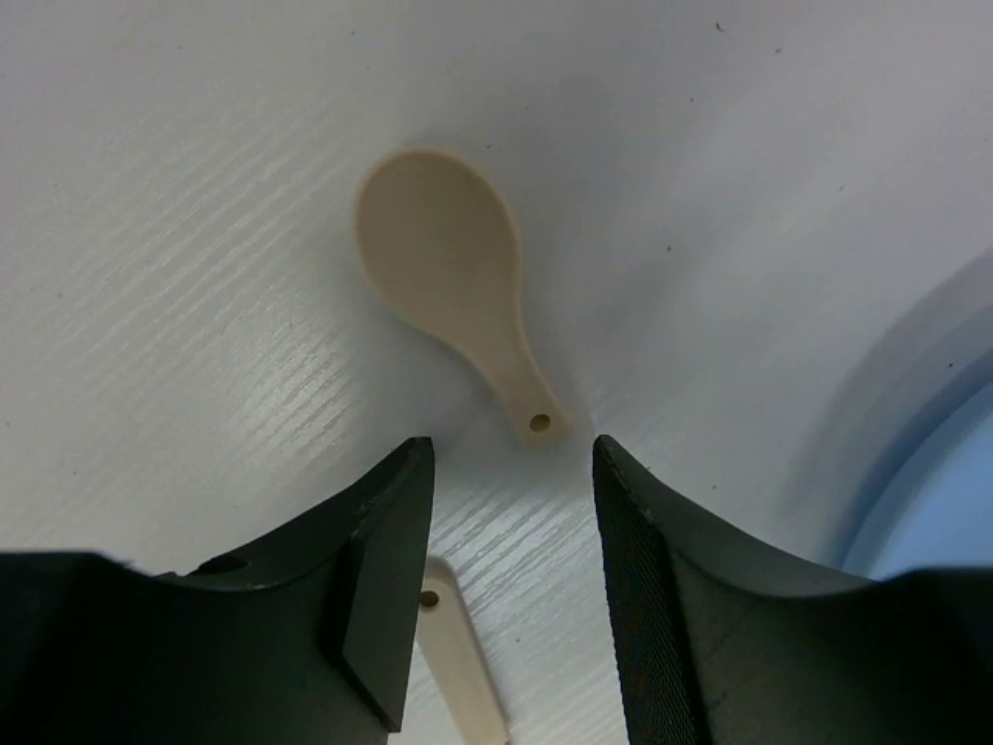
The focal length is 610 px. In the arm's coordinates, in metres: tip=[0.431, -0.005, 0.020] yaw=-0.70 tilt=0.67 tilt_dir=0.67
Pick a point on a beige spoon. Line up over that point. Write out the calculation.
Beige spoon: pixel (450, 280)
Spot straight below the gripper: (505, 445)
Error right in the image ~ -0.013 m
Error up in the image ~ 0.042 m
Image right, in the arm's axes = (cos(yaw), sin(yaw)) = (cos(-0.70), sin(-0.70)) = (0.765, -0.644)
Image up, in the arm's axes = (-sin(yaw), cos(yaw)) = (0.644, 0.765)
Move = error right * image right + error up * image up = -0.013 * (0.765, -0.644) + 0.042 * (0.644, 0.765) = (0.017, 0.041) m
New position = tip + move = (0.431, -0.005) + (0.017, 0.041) = (0.448, 0.036) m
Distance to move = sqrt(0.017**2 + 0.041**2) = 0.044 m
Already lined up (within 0.02 m)? 0.044 >= 0.02, so no
